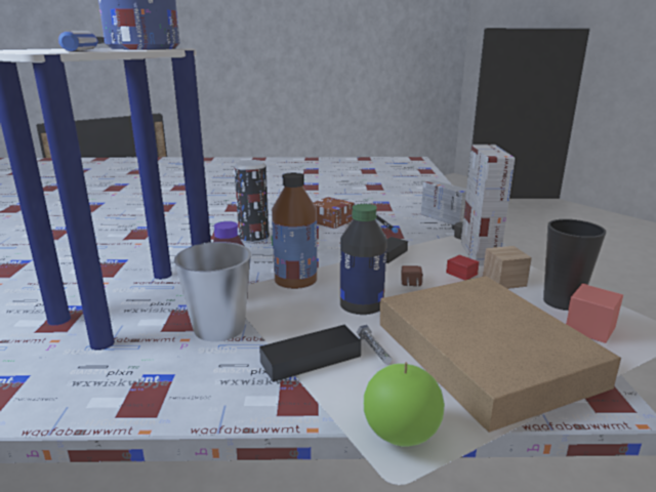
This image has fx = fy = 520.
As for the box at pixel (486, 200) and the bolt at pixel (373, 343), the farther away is the box.
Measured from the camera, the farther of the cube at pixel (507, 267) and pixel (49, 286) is the cube at pixel (507, 267).
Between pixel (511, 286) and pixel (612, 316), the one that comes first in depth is pixel (612, 316).
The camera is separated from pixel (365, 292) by 64.3 centimetres.
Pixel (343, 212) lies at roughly 95.6 centimetres from the camera.
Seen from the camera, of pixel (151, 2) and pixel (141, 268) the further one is pixel (141, 268).
